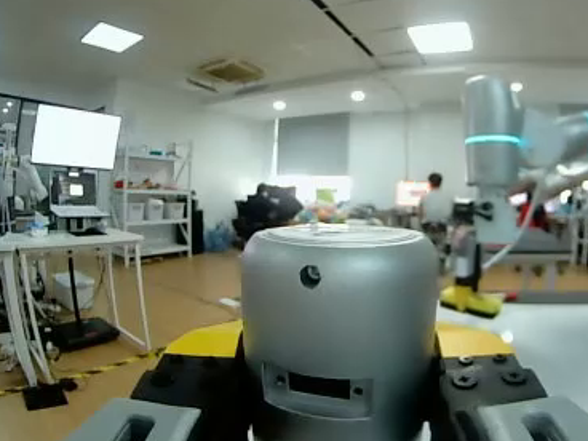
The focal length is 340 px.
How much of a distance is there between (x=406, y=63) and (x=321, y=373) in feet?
13.956

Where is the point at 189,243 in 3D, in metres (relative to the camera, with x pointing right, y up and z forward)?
(-1.602, -0.377, 5.014)

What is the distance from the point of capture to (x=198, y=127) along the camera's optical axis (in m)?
5.339

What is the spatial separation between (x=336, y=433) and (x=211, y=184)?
18.998ft

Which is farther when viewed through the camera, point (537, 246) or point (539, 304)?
point (537, 246)

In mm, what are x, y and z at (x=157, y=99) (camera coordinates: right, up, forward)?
(-2157, 1765, 4683)

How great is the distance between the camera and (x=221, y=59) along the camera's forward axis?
3763 millimetres

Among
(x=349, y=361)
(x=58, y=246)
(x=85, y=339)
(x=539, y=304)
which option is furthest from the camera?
(x=85, y=339)

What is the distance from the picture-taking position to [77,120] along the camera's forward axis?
1748 millimetres

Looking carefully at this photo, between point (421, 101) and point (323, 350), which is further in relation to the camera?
point (421, 101)

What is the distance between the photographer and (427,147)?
15.703 feet

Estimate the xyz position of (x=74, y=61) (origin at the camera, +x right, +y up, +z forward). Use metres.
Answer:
(-2.981, 1.909, 3.395)

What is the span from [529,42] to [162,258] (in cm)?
540.0

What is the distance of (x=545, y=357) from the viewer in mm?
386

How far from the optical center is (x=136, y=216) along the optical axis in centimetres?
422.9

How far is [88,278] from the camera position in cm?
246.7

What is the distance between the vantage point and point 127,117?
436.1cm

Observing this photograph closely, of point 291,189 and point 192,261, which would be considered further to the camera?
point 291,189

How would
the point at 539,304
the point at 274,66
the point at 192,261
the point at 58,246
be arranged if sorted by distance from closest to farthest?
the point at 539,304 → the point at 58,246 → the point at 274,66 → the point at 192,261

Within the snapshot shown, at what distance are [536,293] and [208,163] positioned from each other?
17.749 ft

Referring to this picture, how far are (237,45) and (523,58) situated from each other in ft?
10.879

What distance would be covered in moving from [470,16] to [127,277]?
4410mm

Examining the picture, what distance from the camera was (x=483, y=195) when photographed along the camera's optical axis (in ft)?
1.607
